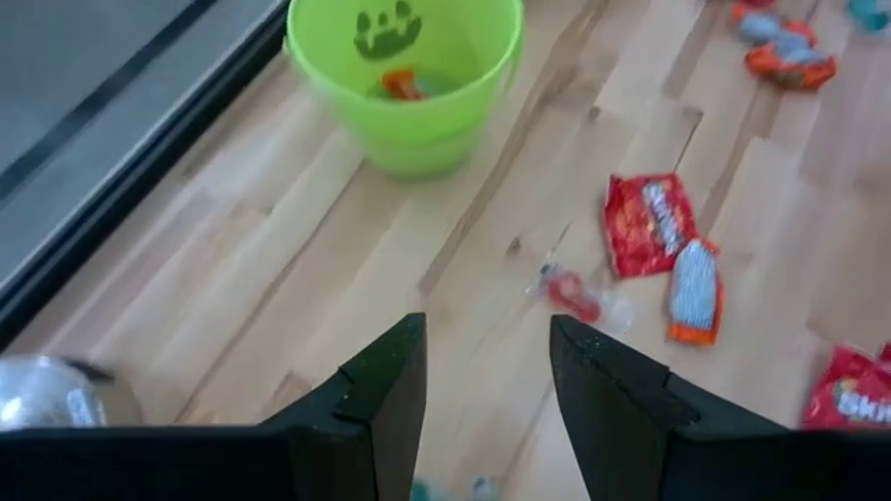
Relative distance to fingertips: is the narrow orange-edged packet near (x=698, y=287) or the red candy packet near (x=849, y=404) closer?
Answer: the narrow orange-edged packet
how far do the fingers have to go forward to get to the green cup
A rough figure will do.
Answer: approximately 294 mm
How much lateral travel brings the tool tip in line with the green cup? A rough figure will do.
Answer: left 84 mm
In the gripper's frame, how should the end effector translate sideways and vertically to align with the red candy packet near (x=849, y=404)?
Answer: right 260 mm / down 143 mm
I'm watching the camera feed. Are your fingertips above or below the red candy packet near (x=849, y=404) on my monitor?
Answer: above
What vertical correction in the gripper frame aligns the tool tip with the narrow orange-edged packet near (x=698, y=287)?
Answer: down 76 mm
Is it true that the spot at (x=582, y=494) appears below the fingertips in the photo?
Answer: yes
